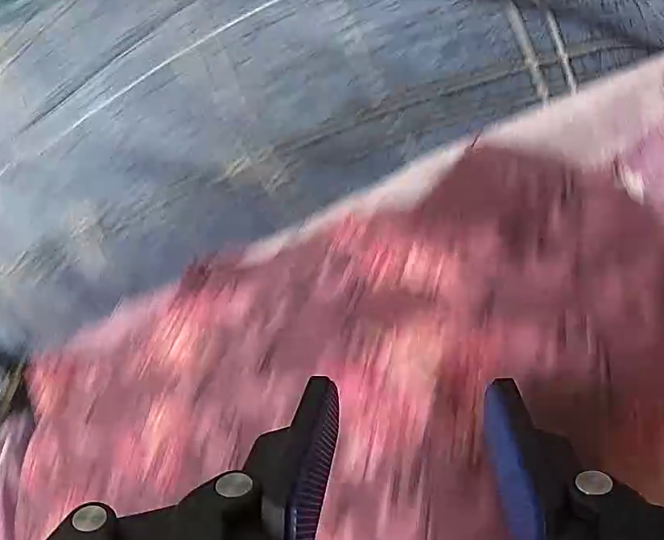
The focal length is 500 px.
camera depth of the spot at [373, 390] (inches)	8
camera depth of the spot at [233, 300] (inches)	11
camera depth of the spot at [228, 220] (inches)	10
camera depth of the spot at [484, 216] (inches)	8
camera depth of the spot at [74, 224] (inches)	11
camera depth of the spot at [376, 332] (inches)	8
